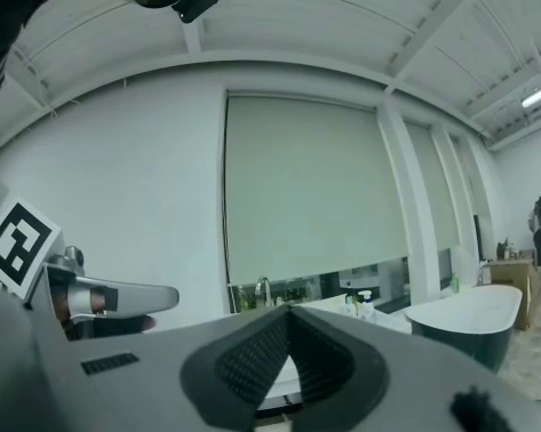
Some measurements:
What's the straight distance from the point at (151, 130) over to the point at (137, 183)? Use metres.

My estimate is 0.397 m.

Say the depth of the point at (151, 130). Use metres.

That's 1.052 m.

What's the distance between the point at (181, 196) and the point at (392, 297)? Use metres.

The distance is about 2.137 m.

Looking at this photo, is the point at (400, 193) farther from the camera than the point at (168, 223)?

Yes.

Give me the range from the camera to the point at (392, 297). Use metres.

Looks like 1.456 m.

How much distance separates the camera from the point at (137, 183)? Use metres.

It's about 0.969 m away.

